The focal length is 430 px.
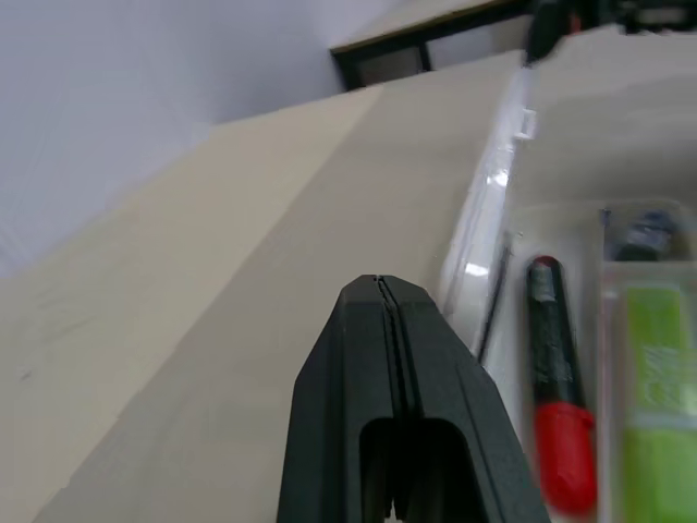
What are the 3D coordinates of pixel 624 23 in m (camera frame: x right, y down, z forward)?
(0.149, -0.130, 0.228)

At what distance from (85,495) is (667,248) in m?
0.320

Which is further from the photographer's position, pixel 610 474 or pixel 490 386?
pixel 610 474

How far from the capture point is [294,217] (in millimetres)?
407

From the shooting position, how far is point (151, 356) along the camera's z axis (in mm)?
294

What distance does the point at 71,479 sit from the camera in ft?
0.728

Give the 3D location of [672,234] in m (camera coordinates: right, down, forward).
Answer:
(0.172, -0.015, 0.224)

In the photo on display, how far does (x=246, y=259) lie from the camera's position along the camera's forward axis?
0.368m

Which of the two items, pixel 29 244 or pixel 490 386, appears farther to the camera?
pixel 29 244

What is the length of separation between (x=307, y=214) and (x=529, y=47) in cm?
23.0

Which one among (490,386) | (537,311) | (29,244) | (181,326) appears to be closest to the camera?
(490,386)

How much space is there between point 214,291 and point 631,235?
287mm

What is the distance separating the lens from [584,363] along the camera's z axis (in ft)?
0.595

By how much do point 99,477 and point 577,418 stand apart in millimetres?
227

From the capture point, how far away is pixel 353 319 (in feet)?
0.237

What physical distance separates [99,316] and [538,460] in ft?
1.181

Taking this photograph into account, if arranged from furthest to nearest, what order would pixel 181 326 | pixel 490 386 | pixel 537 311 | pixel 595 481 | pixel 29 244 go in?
pixel 29 244, pixel 181 326, pixel 537 311, pixel 595 481, pixel 490 386

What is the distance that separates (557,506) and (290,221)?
0.311 m

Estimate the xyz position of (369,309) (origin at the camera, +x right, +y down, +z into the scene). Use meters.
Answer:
(0.004, 0.008, 0.075)

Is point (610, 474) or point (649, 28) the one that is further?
point (649, 28)

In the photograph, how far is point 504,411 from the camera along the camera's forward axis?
0.062 m

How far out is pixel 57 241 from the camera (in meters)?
0.607

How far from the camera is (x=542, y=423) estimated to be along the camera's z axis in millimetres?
161
